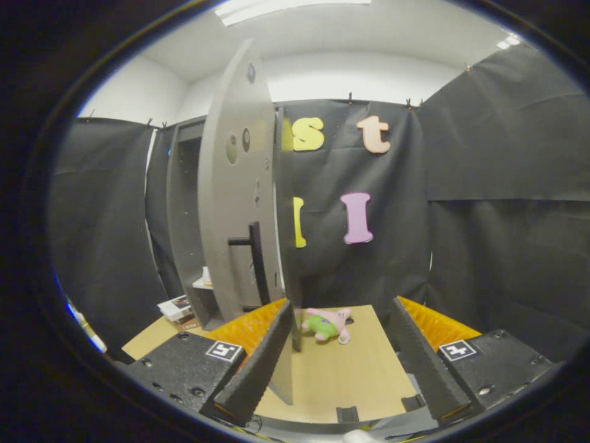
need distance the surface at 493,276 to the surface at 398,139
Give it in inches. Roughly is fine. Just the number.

38

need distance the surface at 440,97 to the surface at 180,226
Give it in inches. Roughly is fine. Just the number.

51

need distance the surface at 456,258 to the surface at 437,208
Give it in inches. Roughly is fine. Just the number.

13

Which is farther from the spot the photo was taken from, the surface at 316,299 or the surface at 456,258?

surface at 316,299

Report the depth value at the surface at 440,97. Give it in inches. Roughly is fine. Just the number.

24

